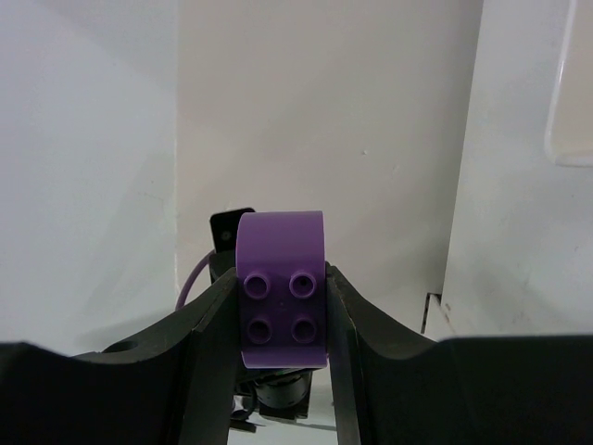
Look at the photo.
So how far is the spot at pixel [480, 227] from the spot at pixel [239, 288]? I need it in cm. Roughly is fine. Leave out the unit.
47

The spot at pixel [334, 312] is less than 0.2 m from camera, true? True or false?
true

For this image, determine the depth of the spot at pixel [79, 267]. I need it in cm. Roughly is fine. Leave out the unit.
89

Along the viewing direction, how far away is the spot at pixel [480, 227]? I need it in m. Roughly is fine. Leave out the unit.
0.51

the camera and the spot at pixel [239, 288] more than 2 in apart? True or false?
true

